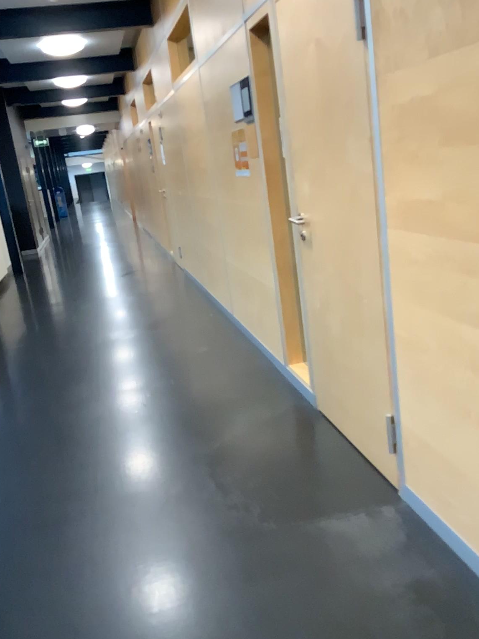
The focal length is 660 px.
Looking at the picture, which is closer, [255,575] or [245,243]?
[255,575]

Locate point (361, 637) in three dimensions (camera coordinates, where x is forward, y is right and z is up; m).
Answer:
(1.87, 0.35, -0.91)

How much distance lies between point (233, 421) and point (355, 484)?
3.22 ft

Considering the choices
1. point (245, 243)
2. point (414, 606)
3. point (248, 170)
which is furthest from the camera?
point (245, 243)

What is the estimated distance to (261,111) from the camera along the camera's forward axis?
3.73 meters

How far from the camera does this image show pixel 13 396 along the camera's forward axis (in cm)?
438

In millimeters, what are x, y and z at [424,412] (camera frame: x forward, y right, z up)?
(2262, 638, -320)

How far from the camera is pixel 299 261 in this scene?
11.3 feet

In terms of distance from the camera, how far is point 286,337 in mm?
3890

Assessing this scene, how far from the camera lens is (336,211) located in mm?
2705

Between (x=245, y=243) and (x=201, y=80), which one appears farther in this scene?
(x=201, y=80)

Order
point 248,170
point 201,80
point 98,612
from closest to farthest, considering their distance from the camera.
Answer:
point 98,612 < point 248,170 < point 201,80

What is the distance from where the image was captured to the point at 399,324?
235 cm

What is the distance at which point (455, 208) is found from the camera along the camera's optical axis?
1822mm

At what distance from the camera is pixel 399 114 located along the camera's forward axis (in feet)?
6.72

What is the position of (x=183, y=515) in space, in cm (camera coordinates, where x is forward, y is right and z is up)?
(266, -23, -79)

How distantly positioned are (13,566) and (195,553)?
691mm

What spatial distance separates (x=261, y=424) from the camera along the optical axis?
3454 mm

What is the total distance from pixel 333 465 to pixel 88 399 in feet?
6.10

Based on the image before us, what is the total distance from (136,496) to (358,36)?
6.64 ft

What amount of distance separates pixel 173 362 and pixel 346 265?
7.29 ft

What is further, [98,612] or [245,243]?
[245,243]

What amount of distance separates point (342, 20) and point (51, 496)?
2.30 meters
